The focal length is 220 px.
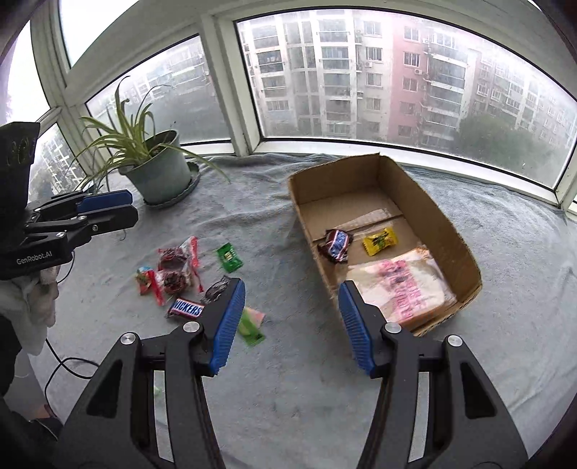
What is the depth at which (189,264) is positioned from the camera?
282 millimetres

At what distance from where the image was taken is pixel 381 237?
28.3cm

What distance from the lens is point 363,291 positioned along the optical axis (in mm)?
213

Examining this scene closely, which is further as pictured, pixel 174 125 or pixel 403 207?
pixel 174 125

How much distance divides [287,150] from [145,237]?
1.123ft

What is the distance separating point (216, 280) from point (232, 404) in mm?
170

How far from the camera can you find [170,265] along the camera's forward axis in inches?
11.41

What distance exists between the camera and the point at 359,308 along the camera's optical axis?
89 mm

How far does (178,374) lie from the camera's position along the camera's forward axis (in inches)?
2.00

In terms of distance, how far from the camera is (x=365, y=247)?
28.7 centimetres

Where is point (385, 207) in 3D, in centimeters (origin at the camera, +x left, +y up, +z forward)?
(-15.0, 3.3, 32.5)

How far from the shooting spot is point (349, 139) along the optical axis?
426 mm

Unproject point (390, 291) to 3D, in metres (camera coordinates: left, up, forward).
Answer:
(-0.103, -0.065, 0.206)

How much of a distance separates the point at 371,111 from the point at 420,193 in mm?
202

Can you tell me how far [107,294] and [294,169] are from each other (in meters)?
0.437

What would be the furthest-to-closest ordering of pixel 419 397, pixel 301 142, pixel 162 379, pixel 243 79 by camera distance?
1. pixel 301 142
2. pixel 243 79
3. pixel 162 379
4. pixel 419 397

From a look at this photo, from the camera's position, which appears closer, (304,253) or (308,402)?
(308,402)

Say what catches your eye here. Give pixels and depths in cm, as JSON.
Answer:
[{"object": "potted plant", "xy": [158, 177], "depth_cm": 36.3}, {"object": "grey blanket", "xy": [288, 397], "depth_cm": 18.6}, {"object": "cardboard box", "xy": [441, 218], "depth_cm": 23.6}]
